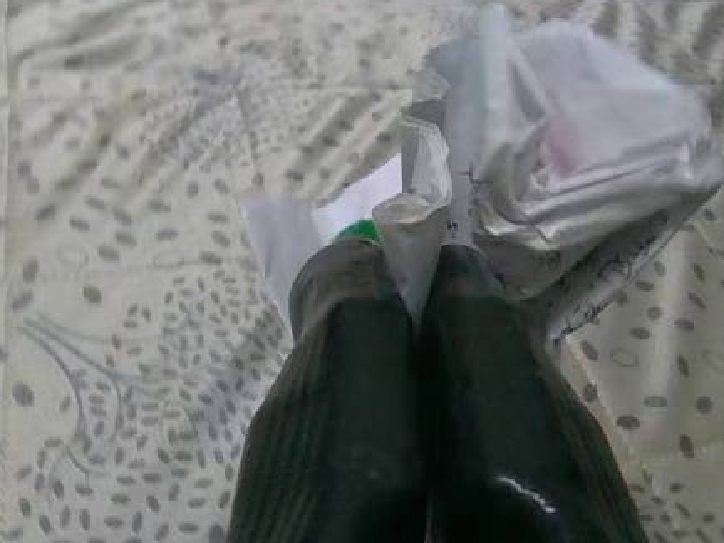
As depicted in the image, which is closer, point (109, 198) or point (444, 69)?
point (444, 69)

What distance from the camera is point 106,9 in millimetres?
335

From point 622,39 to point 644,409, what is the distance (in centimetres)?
25.9

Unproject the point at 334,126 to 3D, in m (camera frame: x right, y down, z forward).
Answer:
(-0.013, -0.067, 0.311)

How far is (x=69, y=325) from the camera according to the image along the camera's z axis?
22.4 cm

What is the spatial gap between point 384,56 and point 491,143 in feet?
0.870

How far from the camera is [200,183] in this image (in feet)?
0.896

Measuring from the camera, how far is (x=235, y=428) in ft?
0.700

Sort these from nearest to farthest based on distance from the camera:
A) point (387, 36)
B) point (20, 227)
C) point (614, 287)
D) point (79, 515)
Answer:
point (614, 287)
point (79, 515)
point (20, 227)
point (387, 36)

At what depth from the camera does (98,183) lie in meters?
0.263

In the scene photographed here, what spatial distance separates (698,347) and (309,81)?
0.208 m

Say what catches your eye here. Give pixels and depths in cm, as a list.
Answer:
- crumpled wrapper [563, 146]: 11.2 cm

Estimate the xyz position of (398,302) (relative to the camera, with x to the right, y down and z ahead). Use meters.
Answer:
(0.004, 0.003, 0.076)

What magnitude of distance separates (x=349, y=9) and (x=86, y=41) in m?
0.144

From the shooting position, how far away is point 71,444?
0.201m

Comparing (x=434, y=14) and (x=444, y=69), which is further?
(x=434, y=14)

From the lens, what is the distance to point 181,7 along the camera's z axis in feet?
1.141

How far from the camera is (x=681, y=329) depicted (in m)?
0.275
